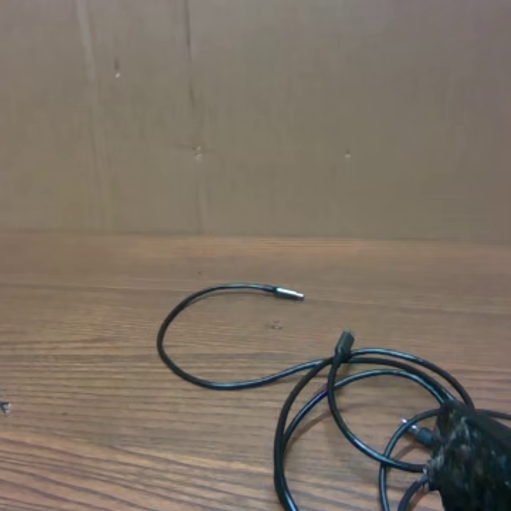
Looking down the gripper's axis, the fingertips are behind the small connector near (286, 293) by 35.3 cm.
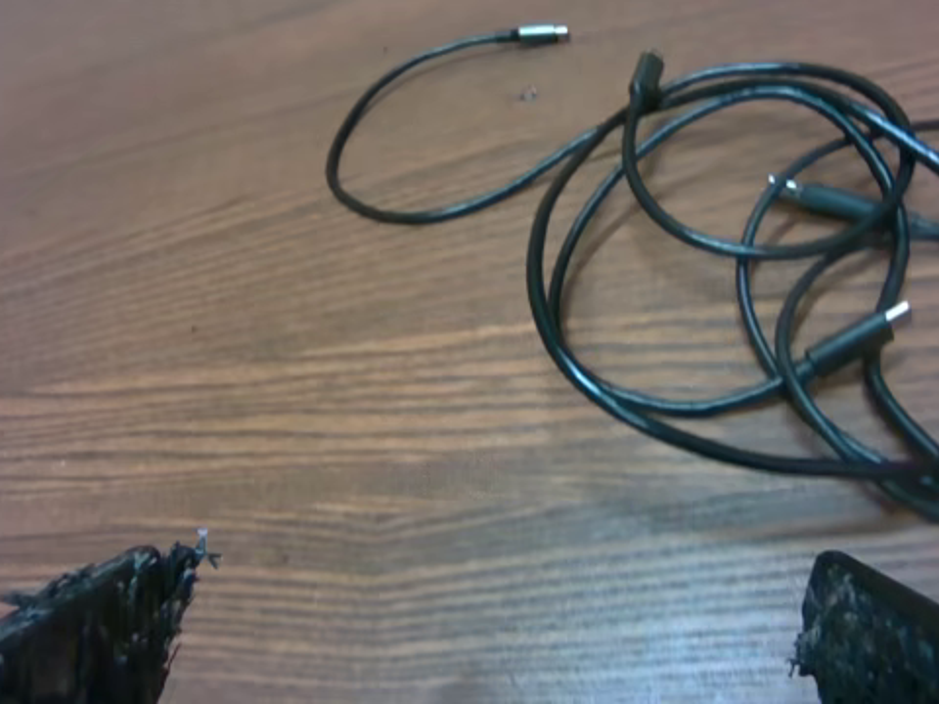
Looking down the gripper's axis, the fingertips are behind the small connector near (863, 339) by 8.9 cm.
